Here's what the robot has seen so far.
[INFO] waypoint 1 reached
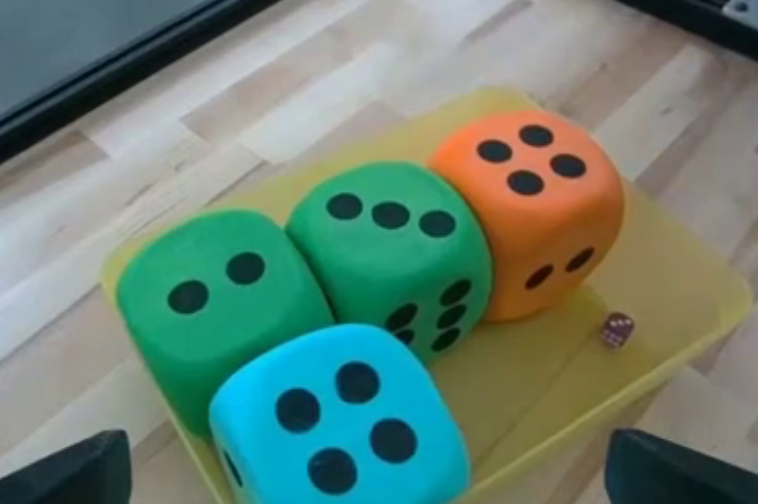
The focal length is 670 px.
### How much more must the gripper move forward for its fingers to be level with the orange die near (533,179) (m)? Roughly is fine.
0.22

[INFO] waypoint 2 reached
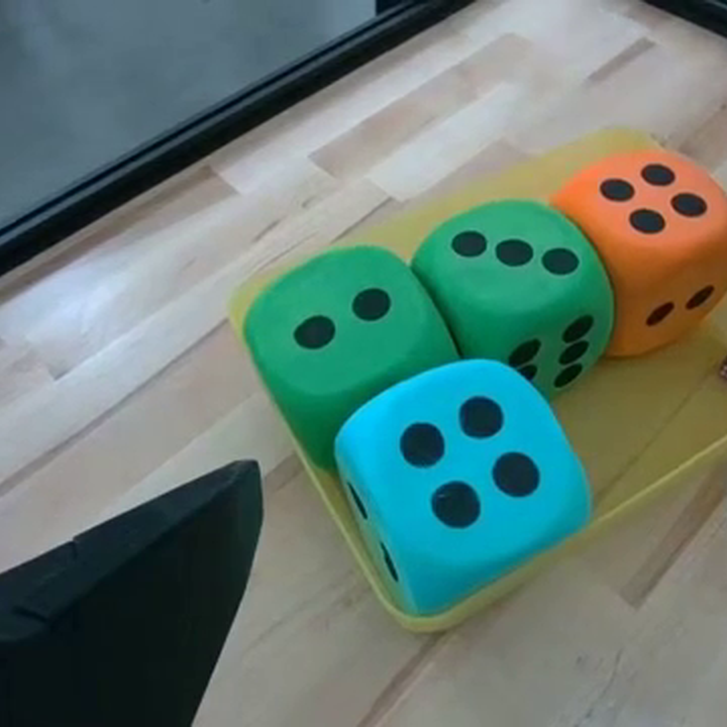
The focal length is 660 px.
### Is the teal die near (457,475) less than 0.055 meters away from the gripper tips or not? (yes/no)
No

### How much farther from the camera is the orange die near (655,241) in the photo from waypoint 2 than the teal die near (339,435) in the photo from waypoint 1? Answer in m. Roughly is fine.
0.07

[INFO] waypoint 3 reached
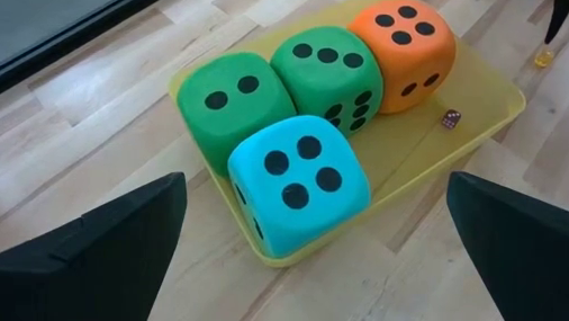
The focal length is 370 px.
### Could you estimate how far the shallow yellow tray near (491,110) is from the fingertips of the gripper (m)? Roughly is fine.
0.33

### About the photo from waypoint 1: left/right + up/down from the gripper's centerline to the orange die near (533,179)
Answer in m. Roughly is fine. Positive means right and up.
(+0.09, +0.02)

